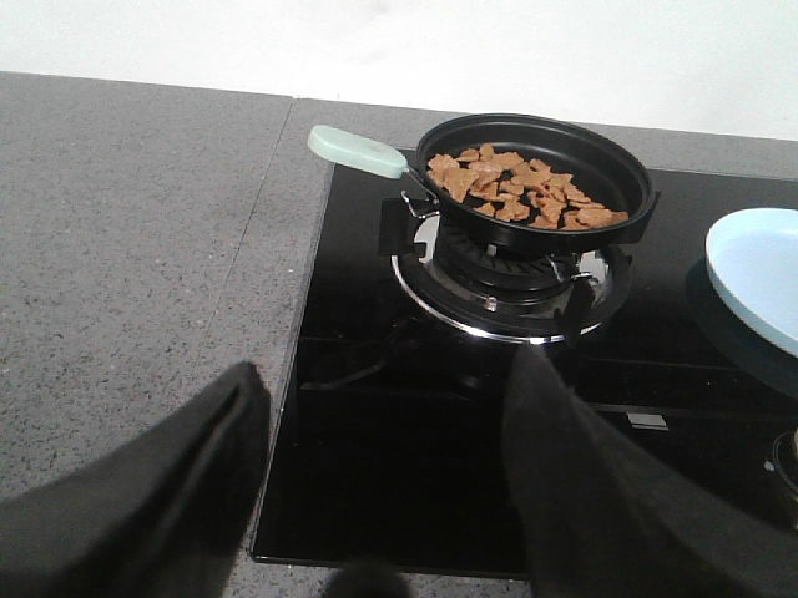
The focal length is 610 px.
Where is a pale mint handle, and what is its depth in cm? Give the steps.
Position in the image: (344, 148)
Opposite edges: (308, 137), (407, 167)
Apparent span = sqrt((407 - 308)^2 + (167 - 137)^2) = 103 px
True span ≈ 6.4 cm
Distance = focal length * true span / apparent span = 610 * 6.4 / 103 = 37.9 cm
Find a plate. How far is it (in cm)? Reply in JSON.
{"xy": [752, 243], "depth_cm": 51.2}
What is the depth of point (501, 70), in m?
0.66
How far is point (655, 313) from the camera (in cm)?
45.0
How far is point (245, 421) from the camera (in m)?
0.10
